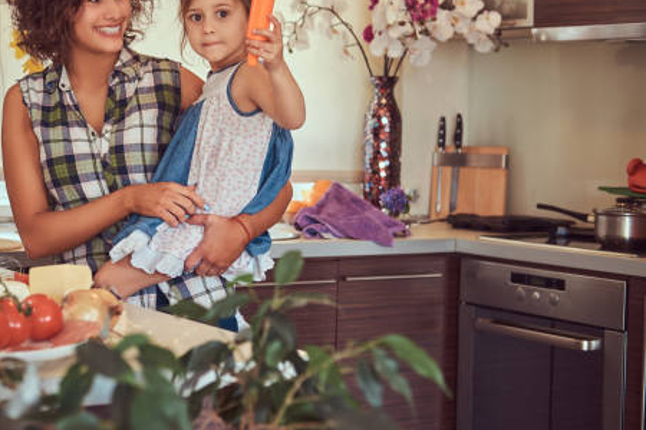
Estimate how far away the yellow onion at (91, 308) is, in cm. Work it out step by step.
Opposite edges: (62, 301), (121, 313)
True size parallel to the image plane ≈ 7.0 cm
Apparent size = √((121 - 62)² + (313 - 301)²) = 60 px
Focal length ≈ 1000 px
Distance = focal length · true size / apparent size = 1000 · 7.0 / 60 = 116.7 cm
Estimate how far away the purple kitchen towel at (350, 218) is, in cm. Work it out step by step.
Opposite edges: (293, 220), (407, 232)
True size parallel to the image plane ≈ 34.1 cm
Apparent size = √((407 - 293)² + (232 - 220)²) = 115 px
Distance = focal length · true size / apparent size = 1000 · 34.1 / 115 = 296.5 cm
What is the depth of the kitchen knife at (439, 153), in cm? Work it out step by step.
Opposite edges: (442, 115), (436, 211)
True size parallel to the image plane ≈ 34.9 cm
Apparent size = √((442 - 436)² + (211 - 115)²) = 96 px
Distance = focal length · true size / apparent size = 1000 · 34.9 / 96 = 363.5 cm
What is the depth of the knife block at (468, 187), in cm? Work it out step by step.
Opposite edges: (429, 183), (508, 183)
True size parallel to the image plane ≈ 28.2 cm
Apparent size = 508 - 429 = 79 px
Distance = focal length · true size / apparent size = 1000 · 28.2 / 79 = 357.0 cm
